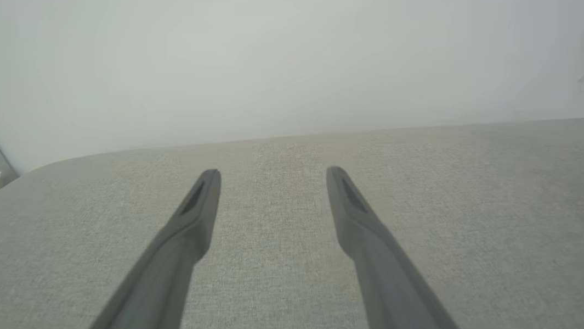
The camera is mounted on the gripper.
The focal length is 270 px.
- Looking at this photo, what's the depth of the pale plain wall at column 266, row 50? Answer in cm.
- Approx. 52.7 centimeters
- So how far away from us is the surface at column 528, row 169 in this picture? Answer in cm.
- Approx. 30.8 centimeters
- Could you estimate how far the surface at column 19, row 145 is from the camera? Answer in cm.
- Approx. 62.1 centimeters
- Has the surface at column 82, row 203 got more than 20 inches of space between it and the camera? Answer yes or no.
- No
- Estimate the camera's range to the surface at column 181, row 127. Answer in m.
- Approx. 0.608 meters
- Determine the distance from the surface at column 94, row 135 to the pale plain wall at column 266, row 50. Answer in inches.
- Approx. 17.7 inches
